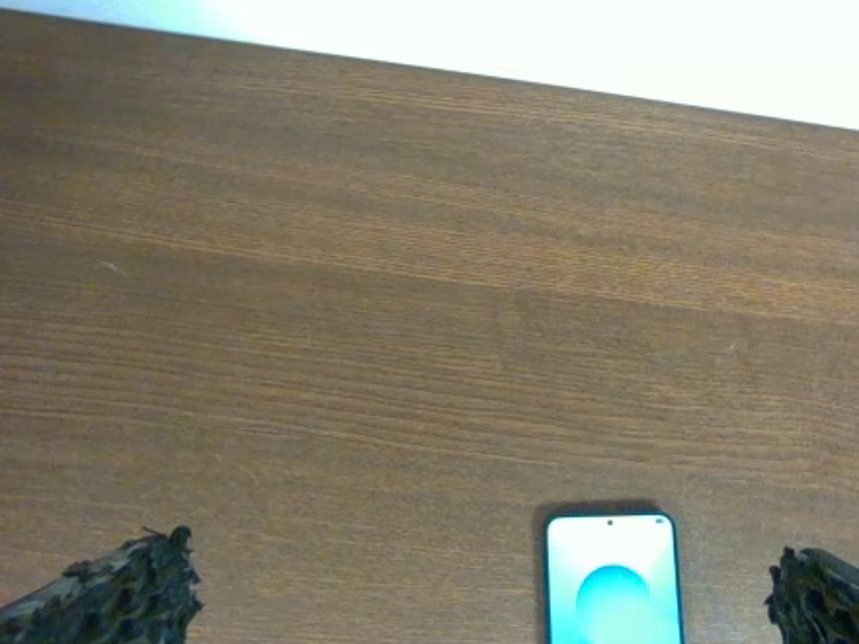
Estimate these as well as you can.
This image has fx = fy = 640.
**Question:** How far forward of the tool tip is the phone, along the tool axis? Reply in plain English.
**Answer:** The phone: 19.1 cm.

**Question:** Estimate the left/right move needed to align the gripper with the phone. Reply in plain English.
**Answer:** 6.6 cm right to line up with the phone.

